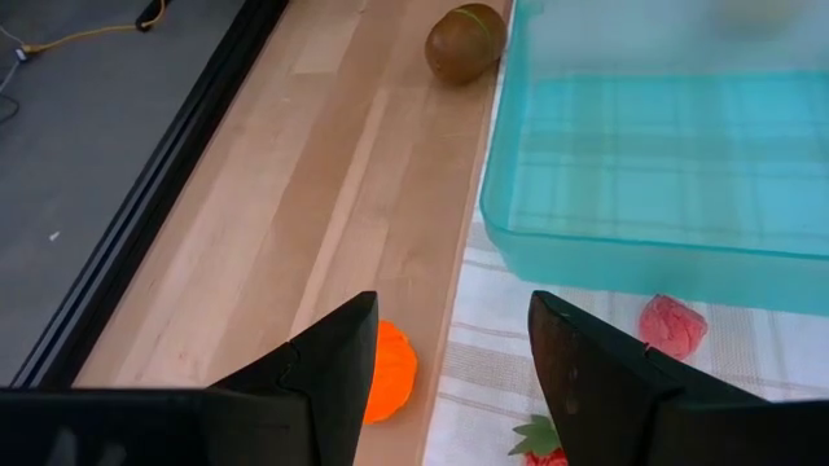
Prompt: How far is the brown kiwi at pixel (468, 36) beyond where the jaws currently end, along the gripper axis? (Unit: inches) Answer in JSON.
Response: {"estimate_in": 9}

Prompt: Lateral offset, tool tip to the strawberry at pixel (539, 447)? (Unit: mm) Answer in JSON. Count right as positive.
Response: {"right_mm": 46}

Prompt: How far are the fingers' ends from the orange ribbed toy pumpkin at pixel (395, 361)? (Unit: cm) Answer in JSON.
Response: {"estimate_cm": 11}

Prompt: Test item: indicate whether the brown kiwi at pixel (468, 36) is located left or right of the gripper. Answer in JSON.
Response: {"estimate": "right"}

